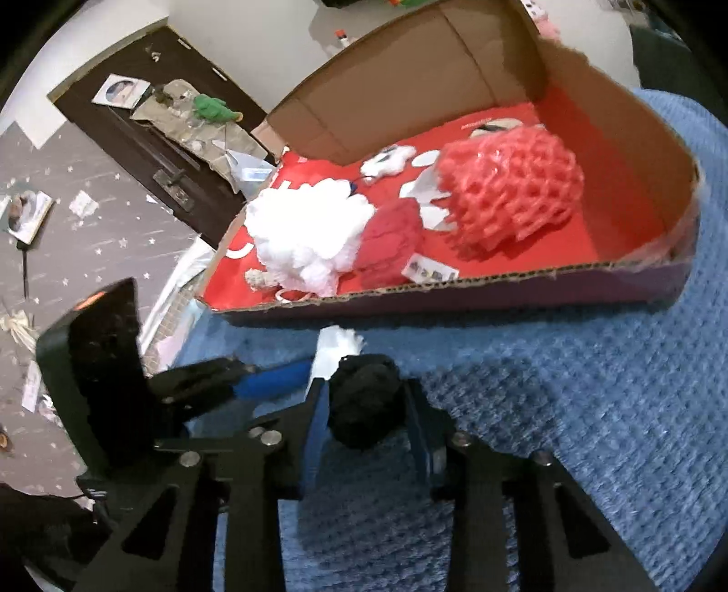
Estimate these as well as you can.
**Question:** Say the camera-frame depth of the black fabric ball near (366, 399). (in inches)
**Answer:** 4.6in

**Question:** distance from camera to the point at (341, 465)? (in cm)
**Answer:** 12.8cm

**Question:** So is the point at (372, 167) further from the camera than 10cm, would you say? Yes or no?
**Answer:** yes

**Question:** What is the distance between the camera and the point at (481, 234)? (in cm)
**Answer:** 11.7cm

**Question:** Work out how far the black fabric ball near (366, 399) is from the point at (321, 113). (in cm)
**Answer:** 34.5cm

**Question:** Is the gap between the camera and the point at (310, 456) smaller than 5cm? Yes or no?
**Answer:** no

